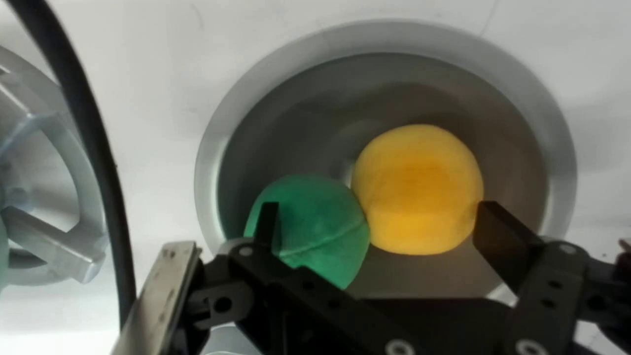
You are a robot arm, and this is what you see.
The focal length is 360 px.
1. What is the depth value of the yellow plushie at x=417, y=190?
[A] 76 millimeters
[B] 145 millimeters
B
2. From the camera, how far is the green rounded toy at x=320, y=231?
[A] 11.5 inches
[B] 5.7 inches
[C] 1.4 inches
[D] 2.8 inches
B
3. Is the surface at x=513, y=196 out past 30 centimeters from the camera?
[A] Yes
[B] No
B
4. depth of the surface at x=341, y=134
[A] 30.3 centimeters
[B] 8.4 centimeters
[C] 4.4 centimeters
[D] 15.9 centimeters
D
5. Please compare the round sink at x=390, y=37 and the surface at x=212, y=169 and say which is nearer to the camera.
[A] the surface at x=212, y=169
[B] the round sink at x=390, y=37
B
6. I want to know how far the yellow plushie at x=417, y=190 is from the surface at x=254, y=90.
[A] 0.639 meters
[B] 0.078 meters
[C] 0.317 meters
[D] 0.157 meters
B
